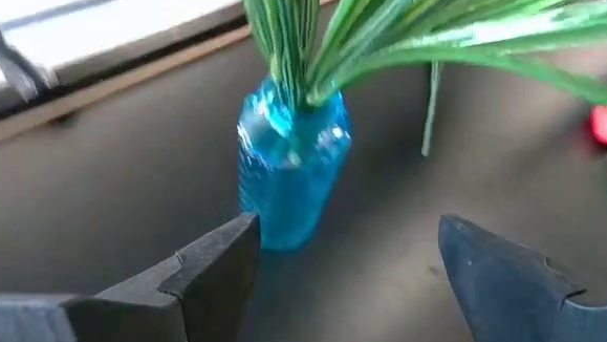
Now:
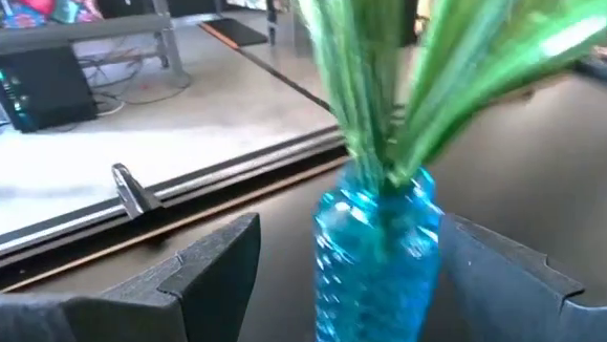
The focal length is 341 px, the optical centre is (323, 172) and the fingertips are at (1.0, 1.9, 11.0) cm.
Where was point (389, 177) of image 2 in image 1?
[306, 98]
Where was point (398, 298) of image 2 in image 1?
[307, 189]
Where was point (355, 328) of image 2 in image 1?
[272, 213]
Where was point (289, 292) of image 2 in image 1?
[214, 169]
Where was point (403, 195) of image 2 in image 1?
[317, 112]
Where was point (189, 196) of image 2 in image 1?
[90, 69]
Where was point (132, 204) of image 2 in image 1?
[21, 80]
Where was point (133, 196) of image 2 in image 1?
[21, 70]
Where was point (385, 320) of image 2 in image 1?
[296, 204]
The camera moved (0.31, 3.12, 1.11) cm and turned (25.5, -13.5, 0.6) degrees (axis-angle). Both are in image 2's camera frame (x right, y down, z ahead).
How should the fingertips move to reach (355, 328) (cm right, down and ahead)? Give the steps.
Match in image 1: (272, 213)
Lens distortion: small
With the camera's turn undone = (272, 213) rotated by (-25.5, 13.5, -0.6) degrees = (354, 388)
Shift in y = 388 - 328 = 60 px
Pixels from centre = 388 - 172 = 216 px
Depth = (focal length · move down - pixels from centre · move ahead) / shift = (341 · 3.12 - 216 · 1.11) / 60 = (1063.92 - 239.76) / 60 = 824.16 / 60 = 13.7 cm
Right of the camera = (x - centre x) · depth / focal length = (355 - 323) · 13.7 / 341 = 1.3 cm
Down from the camera = (y - centre y) · depth / focal length = (328 - 172) · 13.7 / 341 = 6.3 cm
Offset = (right, down, depth) - fingertips = (1.3, 6.3, 13.7) - (1.0, 1.9, 11.0) = (0.3, 4.4, 2.7) cm
Between the fingers? no
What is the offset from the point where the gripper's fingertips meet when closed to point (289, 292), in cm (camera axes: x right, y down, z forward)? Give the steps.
Match in image 1: (214, 169)
Lens distortion: small
With the camera's turn undone = (214, 169) rotated by (-25.5, 13.5, -0.6) degrees = (293, 329)
Shift in y = 329 - 292 = 37 px
Pixels from centre = 329 - 172 = 157 px
Depth = (focal length · move down - pixels from centre · move ahead) / shift = (341 · 3.12 - 157 · 1.11) / 37 = (1063.92 - 174.27) / 37 = 889.65 / 37 = 24.0 cm
Right of the camera = (x - centre x) · depth / focal length = (289 - 323) · 24.0 / 341 = -2.4 cm
Down from the camera = (y - centre y) · depth / focal length = (292 - 172) · 24.0 / 341 = 8.4 cm
Offset = (right, down, depth) - fingertips = (-2.4, 8.4, 24.0) - (1.0, 1.9, 11.0) = (-3.4, 6.5, 13.0) cm
Between the fingers? no
